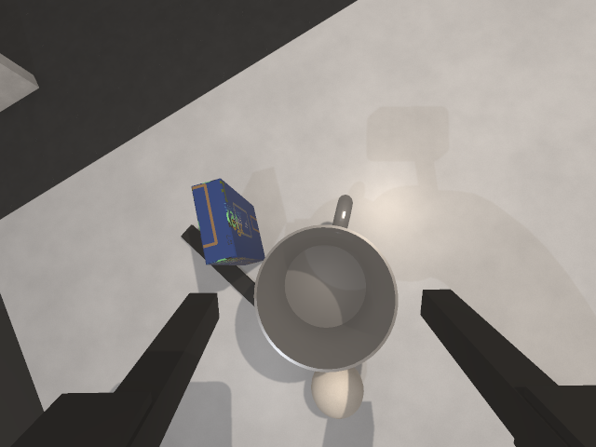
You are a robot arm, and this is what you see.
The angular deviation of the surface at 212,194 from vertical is 90 degrees.
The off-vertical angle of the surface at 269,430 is 90 degrees.
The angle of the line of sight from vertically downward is 10 degrees.
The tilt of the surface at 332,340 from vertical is 3 degrees.
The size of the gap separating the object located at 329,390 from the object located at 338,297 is 1.9 cm.
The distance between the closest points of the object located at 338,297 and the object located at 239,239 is 1.7 cm.
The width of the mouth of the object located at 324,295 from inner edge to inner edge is 7.6 cm.
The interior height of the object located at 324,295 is 8.9 cm.
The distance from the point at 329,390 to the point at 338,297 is 7.0 cm.
